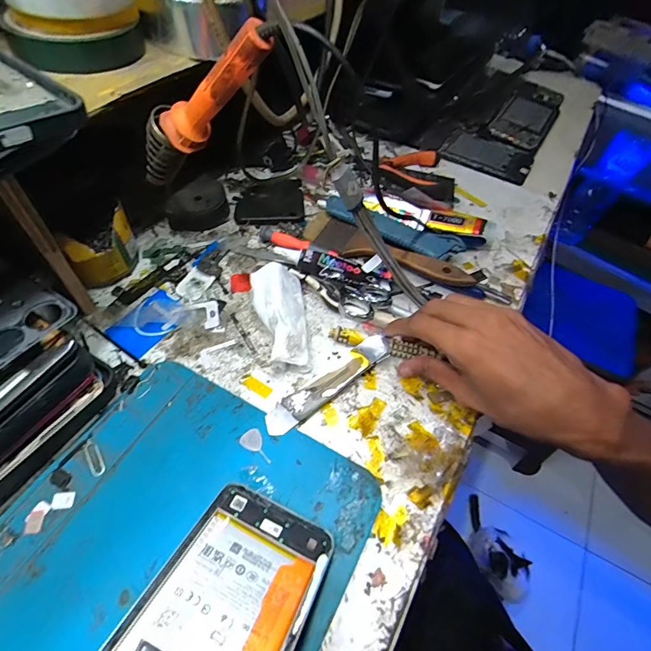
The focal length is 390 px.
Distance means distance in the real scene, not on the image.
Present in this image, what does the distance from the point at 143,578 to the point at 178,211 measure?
30.2 cm

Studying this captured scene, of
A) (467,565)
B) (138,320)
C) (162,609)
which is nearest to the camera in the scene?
(162,609)

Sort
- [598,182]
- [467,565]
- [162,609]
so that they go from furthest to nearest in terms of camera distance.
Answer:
[598,182] → [467,565] → [162,609]

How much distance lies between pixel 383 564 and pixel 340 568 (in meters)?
0.026

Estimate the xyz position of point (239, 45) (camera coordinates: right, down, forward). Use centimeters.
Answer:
(-5.0, -16.4, 22.9)

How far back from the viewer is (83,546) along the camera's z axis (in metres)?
0.232

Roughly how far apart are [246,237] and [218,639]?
324 mm

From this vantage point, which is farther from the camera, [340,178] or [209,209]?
[209,209]

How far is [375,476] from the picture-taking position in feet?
0.876

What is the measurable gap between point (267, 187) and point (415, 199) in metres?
0.168

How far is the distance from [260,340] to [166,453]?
0.364 ft

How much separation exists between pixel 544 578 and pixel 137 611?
3.803ft

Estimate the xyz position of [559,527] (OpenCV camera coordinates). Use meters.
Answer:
(0.643, 0.554, 1.075)

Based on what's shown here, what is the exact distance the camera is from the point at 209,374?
30.7 centimetres

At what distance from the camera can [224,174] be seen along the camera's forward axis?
0.462 m

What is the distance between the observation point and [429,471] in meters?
0.268

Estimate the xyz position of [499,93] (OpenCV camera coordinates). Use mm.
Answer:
(291, -388, 654)

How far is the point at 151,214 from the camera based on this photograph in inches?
15.77

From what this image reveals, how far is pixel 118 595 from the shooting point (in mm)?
220

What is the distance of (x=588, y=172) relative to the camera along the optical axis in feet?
2.964

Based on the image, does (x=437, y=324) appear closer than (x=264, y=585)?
No

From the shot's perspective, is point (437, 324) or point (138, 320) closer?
point (437, 324)

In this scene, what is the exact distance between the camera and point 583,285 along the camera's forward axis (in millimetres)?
956
